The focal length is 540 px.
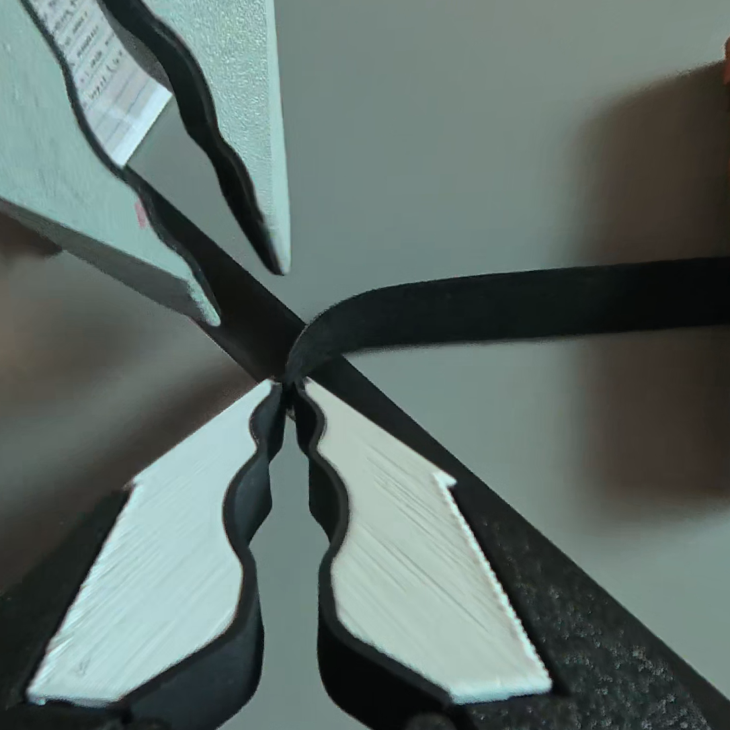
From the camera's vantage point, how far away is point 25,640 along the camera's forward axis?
5.9cm

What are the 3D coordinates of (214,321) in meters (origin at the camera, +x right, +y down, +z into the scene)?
(-0.041, -0.010, 0.143)

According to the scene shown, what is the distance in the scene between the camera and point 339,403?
0.121 m

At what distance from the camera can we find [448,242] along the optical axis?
0.169 metres

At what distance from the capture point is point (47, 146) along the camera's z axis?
0.096 metres

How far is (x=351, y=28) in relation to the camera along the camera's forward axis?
181 mm

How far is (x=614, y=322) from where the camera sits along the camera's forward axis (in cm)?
16.2

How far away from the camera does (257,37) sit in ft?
0.371

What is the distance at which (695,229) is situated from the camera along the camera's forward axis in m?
0.167

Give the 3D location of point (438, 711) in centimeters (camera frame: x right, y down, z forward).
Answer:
(0.8, 4.1, 6.0)

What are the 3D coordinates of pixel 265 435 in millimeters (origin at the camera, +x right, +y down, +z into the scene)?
(-22, 16, 111)

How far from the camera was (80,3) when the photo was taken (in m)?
0.183
